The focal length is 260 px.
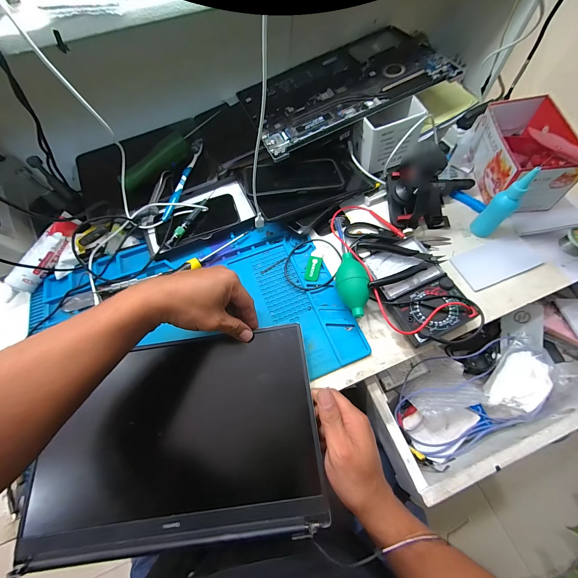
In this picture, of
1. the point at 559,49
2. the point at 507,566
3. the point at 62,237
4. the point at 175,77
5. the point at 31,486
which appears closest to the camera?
the point at 31,486

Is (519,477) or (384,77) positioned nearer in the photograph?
(384,77)

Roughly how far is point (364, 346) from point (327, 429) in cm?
12.6

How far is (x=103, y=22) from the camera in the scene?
0.871 ft

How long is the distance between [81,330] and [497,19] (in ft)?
2.804

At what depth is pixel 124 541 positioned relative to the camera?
292mm

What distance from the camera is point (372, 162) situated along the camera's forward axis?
1.595 ft

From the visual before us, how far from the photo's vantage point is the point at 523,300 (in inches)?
15.32

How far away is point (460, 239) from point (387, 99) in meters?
0.276

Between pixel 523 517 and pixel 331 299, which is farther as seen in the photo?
pixel 523 517

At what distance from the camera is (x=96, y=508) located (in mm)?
363

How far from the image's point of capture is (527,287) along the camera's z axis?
0.401 meters

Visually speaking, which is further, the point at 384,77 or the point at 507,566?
the point at 507,566

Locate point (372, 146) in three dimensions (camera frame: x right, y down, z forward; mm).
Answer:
(151, -255, 459)

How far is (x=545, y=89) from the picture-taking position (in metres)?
1.002

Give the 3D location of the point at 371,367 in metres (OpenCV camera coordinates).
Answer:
(0.117, 0.111, 0.359)

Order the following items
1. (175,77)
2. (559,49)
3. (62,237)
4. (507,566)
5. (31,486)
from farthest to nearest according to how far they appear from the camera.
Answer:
(559,49)
(507,566)
(175,77)
(62,237)
(31,486)

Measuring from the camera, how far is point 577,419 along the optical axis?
334 mm

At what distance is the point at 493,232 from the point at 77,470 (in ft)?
2.438

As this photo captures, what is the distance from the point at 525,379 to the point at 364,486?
0.298 metres

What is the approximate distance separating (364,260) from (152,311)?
298 millimetres

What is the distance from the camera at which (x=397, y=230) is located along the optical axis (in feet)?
1.444

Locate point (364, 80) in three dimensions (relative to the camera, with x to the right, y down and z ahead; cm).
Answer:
(14.2, -38.9, 47.7)
